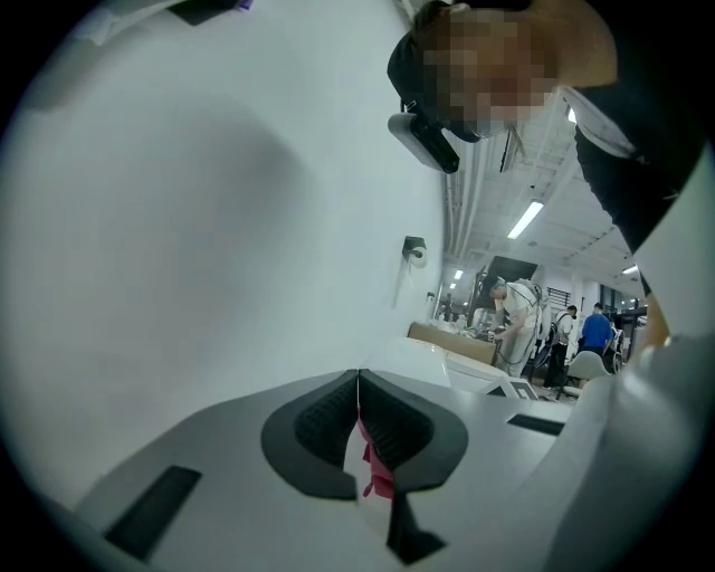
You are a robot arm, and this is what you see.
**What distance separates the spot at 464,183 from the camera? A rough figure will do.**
Approximately 176 centimeters.

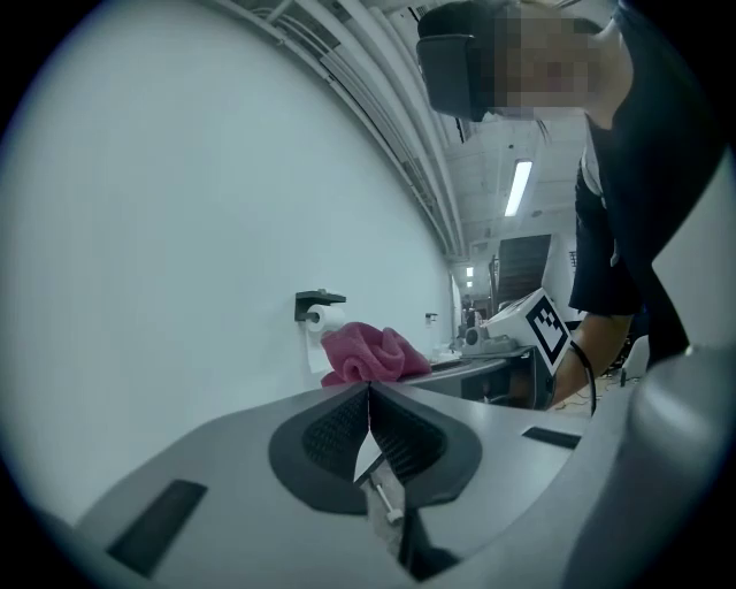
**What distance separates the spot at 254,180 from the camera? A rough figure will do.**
Approximately 45 centimeters.

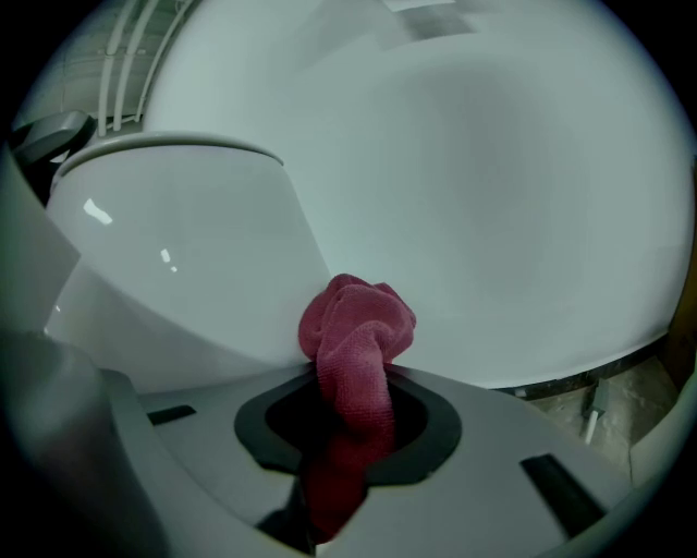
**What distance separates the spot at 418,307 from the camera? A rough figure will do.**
Approximately 27 centimeters.

